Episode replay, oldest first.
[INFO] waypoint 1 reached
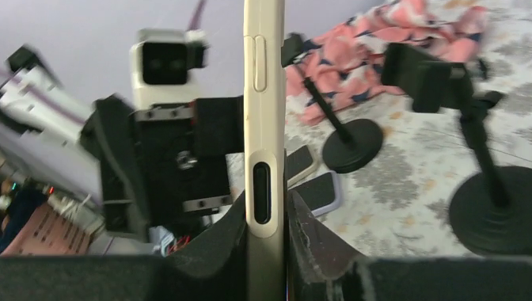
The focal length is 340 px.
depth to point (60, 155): 34.2 inches.
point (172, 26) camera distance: 32.4 inches.
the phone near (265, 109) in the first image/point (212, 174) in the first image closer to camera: The phone near (265, 109) in the first image.
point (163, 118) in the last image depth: 11.2 inches.
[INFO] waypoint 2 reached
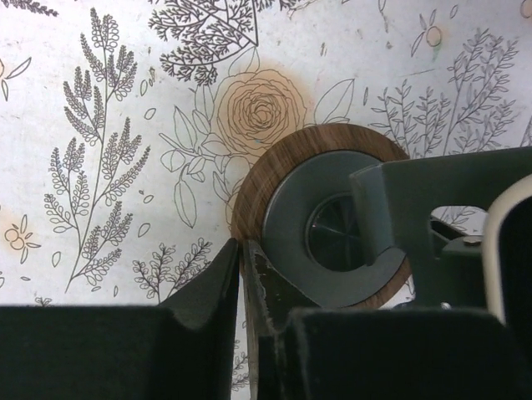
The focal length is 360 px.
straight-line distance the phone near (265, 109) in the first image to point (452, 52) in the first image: 21.6 inches.
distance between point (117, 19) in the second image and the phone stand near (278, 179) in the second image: 3.5 inches.
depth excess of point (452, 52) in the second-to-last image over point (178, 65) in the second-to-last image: 9.9 inches.
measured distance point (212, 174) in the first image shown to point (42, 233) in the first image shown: 32.0 inches.
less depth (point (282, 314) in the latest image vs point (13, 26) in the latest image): Point (282, 314) in the latest image.
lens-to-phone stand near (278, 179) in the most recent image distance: 6.1 inches.
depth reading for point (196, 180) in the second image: 6.0 inches.
